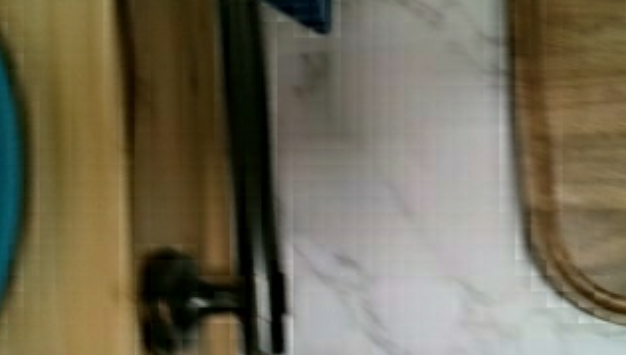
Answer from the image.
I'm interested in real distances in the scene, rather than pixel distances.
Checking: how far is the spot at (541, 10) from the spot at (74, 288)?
28.2 cm
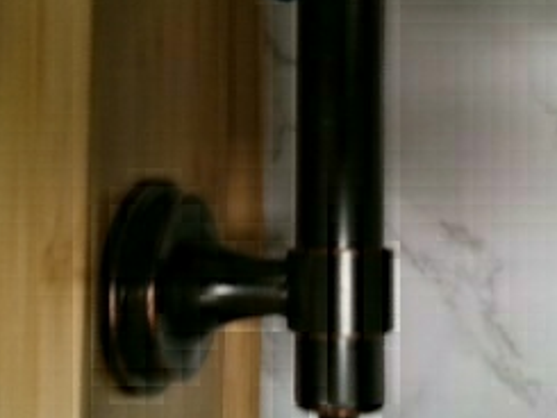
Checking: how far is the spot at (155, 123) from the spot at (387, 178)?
10.1 cm
